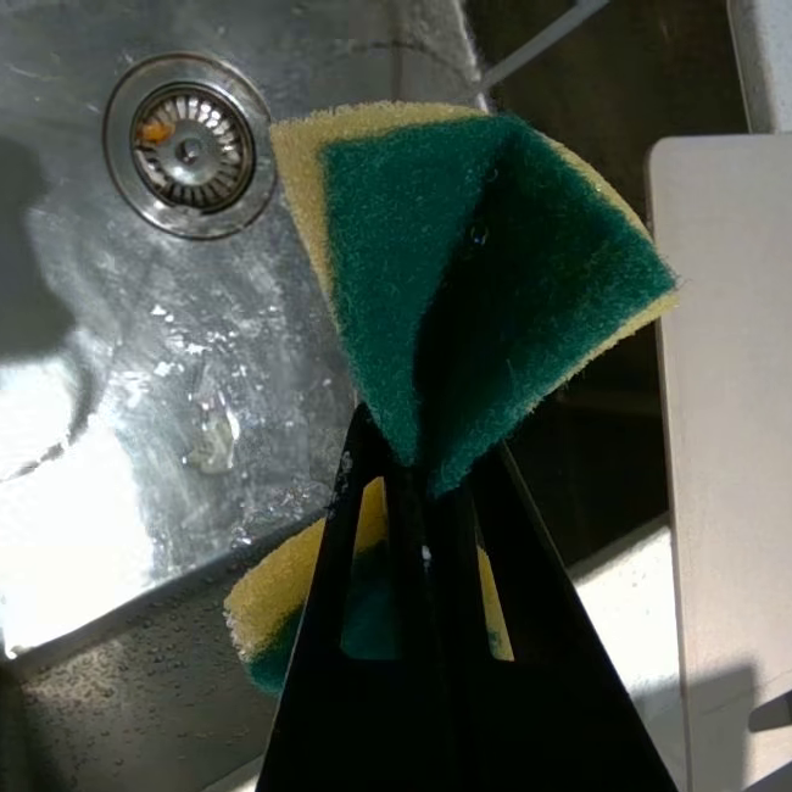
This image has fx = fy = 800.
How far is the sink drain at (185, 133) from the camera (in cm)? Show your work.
Real span ≈ 11.7 cm
Endpoints: (174, 54), (201, 238)
Span in the image = √((201 - 174)² + (238 - 54)²) = 186 px
Depth = focal length · real span / span in the image = 800 · 11.7 / 186 = 50.3 cm
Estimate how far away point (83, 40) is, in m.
0.48
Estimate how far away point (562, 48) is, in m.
0.56
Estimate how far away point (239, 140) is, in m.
0.53
